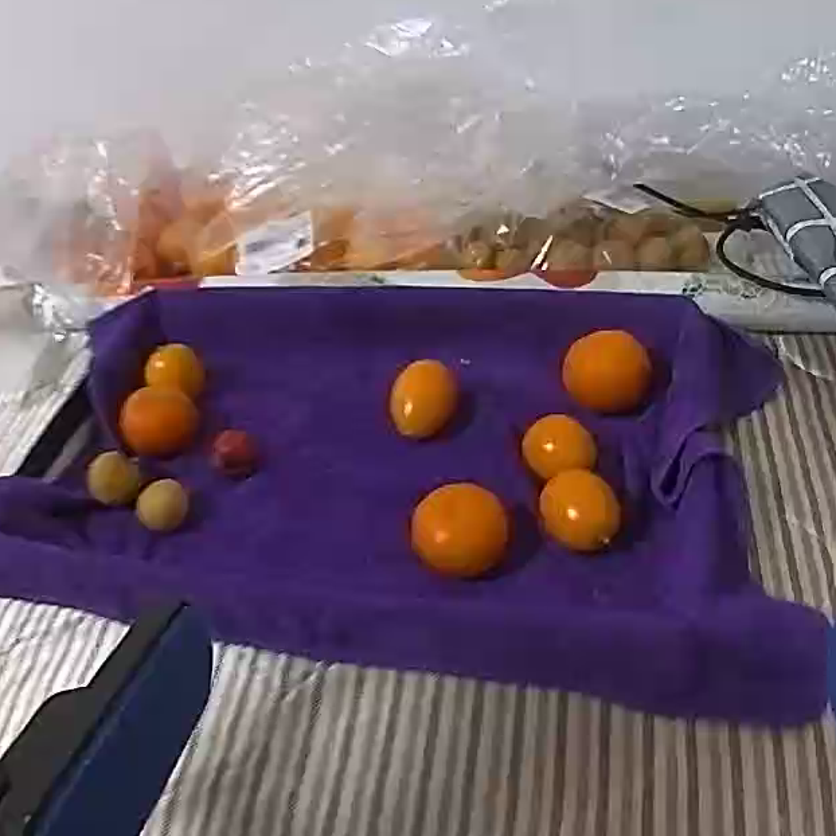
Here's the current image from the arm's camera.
- From the camera's view, to reach the purple towel at 299,555, which way must the small orange fruit at 463,524 travel horizontally?
A. left B. right
- A
- Is the small orange fruit at 463,524 over 5.7cm across?
A. No B. Yes
- A
